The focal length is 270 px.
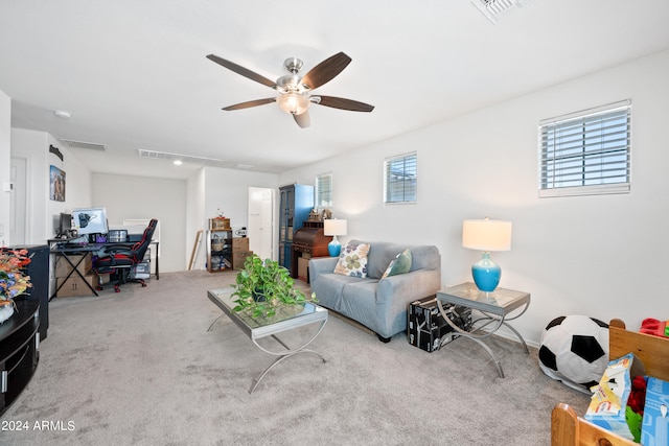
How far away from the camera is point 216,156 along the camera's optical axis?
5191 millimetres

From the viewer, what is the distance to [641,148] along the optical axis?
204cm

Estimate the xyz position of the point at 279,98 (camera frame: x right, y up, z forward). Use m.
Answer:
(-0.43, 0.97, 2.08)

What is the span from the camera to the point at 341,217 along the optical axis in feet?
16.4

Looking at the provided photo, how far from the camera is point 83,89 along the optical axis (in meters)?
2.56

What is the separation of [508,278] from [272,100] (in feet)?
9.29

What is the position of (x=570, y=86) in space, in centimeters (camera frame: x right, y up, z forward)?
(209, 121, 237)

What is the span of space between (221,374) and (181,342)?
0.82 meters

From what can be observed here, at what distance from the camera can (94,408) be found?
167 cm

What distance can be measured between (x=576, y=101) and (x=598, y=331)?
191cm

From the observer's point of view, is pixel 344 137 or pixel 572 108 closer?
pixel 572 108

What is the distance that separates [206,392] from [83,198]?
654 cm

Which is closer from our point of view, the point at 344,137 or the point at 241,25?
the point at 241,25

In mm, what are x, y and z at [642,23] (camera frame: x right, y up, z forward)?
(1942, 1259, 1688)

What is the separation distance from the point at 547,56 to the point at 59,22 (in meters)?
3.38

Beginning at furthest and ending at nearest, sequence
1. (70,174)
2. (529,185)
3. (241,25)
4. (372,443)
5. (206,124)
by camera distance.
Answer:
(70,174) > (206,124) > (529,185) > (241,25) > (372,443)

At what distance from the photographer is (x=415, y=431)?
1521 millimetres

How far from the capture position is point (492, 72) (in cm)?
224

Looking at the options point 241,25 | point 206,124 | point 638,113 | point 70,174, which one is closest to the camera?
point 241,25

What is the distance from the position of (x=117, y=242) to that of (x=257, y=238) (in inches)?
117

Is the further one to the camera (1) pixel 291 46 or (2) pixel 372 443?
(1) pixel 291 46

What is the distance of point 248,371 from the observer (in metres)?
2.11

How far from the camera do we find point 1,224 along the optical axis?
2.65 meters
